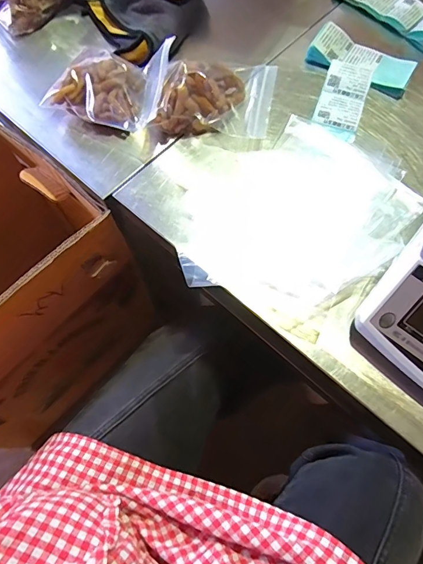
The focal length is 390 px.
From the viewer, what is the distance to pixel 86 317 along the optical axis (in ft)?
2.272

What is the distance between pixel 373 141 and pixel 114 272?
438 millimetres

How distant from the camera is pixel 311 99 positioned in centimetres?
58.2

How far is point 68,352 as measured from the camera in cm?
72.5

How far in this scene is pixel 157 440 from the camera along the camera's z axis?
0.519 m

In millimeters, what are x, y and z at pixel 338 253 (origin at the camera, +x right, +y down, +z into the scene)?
(159, -35, 485)

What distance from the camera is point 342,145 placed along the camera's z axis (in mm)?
534

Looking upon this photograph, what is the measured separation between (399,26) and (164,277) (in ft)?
1.993

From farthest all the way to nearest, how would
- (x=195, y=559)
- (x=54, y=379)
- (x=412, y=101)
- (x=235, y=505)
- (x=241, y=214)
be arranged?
(x=54, y=379)
(x=412, y=101)
(x=241, y=214)
(x=235, y=505)
(x=195, y=559)

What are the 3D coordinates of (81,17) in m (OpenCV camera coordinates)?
(-0.212, -0.431, 0.643)

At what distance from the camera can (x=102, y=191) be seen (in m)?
0.520

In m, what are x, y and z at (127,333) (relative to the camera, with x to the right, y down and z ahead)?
(-0.188, 0.115, 0.882)

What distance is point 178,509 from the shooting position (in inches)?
16.01

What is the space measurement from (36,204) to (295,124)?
1.639ft

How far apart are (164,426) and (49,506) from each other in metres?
0.172

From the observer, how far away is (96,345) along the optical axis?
81.4 centimetres

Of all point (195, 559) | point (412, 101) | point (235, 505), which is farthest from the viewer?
point (412, 101)

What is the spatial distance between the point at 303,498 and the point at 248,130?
457 millimetres

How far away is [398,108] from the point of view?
0.570 meters

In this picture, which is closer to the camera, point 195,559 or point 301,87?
point 195,559

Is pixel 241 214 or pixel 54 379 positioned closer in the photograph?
pixel 241 214

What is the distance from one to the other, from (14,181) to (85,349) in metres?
0.337

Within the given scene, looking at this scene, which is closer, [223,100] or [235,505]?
[235,505]
